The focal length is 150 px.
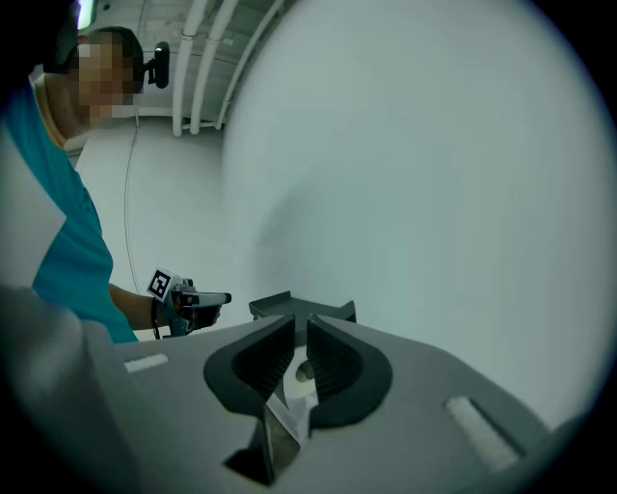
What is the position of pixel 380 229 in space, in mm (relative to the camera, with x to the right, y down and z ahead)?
(94, -20, 177)

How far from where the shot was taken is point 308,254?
292mm

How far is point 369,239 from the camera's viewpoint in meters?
0.19

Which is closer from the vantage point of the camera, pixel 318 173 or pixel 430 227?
pixel 430 227

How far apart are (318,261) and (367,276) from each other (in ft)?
0.33

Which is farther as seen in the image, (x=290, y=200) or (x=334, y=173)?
(x=290, y=200)

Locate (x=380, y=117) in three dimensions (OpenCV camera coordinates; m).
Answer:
(0.101, -0.178, 0.152)

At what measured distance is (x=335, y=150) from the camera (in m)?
0.22

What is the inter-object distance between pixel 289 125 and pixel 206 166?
1288mm

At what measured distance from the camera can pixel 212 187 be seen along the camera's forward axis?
3.686 feet

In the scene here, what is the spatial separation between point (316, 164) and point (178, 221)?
4.023 ft

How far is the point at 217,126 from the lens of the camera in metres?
1.03

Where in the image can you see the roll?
[301,373]

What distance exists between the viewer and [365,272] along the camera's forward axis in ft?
0.64

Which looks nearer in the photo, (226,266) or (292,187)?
(292,187)

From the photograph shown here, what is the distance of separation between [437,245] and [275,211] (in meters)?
0.35

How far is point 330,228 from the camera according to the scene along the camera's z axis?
24.3cm

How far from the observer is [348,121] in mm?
191
